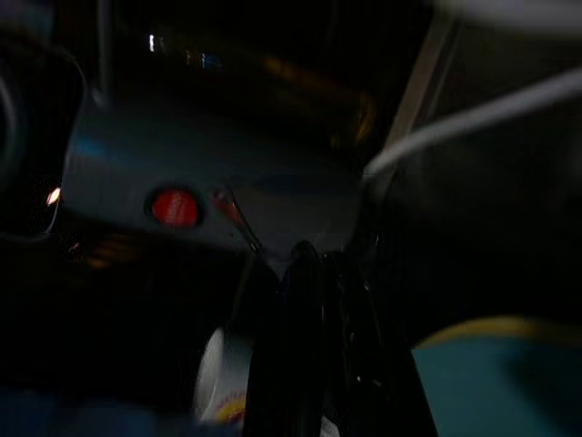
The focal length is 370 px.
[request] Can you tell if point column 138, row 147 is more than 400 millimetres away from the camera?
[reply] No.
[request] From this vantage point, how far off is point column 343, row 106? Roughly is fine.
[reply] 386 millimetres.
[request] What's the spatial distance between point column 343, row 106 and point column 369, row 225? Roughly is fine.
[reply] 129 millimetres.
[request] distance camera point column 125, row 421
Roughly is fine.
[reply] 390 millimetres.
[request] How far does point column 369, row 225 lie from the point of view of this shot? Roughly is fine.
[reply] 348 millimetres.
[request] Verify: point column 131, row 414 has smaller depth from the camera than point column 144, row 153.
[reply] No.
